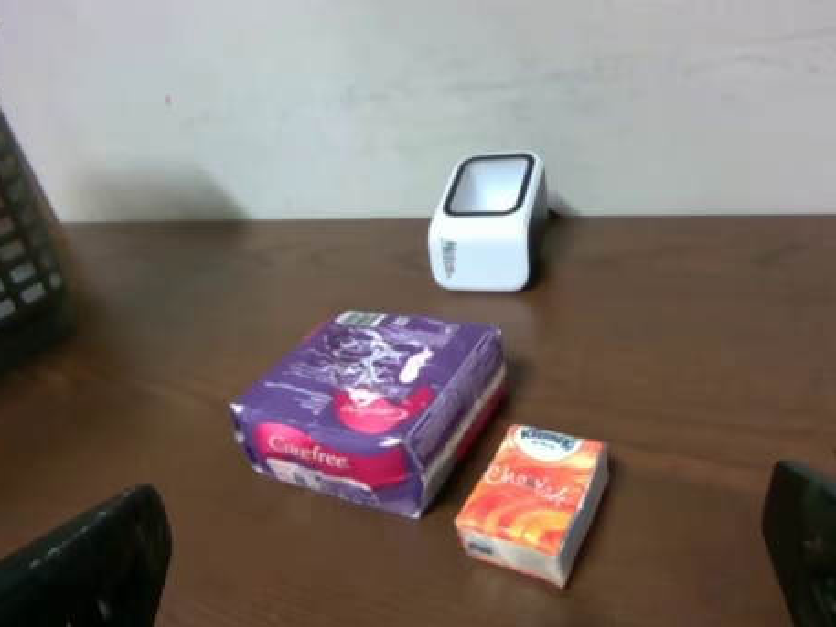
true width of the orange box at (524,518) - 54 millimeters.
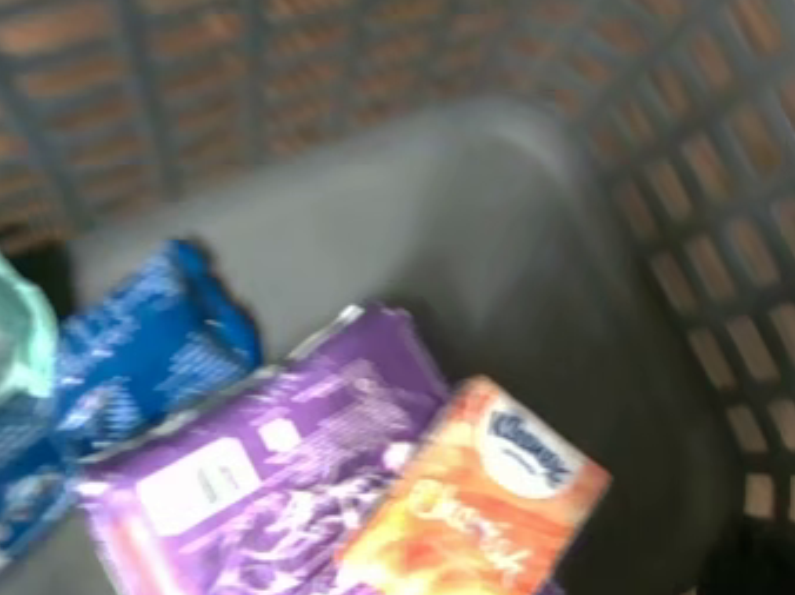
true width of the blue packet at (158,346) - 49 millimeters.
